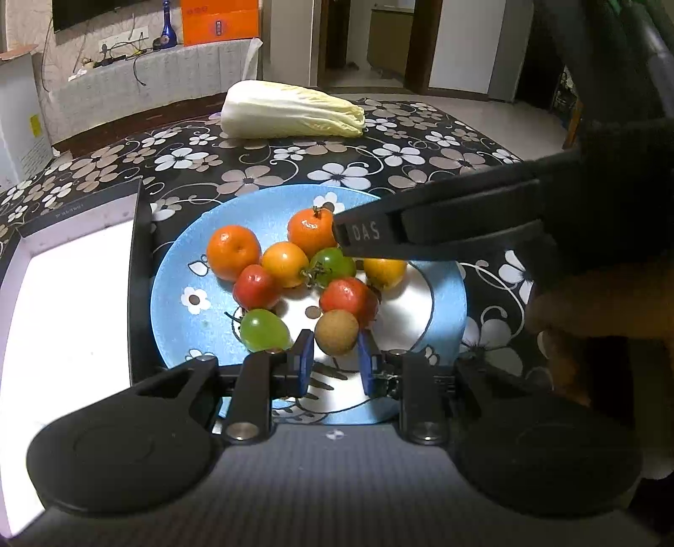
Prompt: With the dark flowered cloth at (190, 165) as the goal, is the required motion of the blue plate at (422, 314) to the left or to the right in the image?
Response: left

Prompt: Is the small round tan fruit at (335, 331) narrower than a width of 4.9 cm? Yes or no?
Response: yes

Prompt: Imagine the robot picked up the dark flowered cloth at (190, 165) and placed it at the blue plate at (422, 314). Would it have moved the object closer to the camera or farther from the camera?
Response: closer

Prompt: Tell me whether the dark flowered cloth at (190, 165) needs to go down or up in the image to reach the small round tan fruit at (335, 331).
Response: down

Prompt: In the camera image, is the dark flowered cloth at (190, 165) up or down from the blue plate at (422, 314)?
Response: up

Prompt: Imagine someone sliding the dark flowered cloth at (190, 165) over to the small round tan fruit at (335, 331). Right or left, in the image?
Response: right

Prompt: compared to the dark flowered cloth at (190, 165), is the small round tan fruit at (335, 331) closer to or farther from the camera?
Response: closer

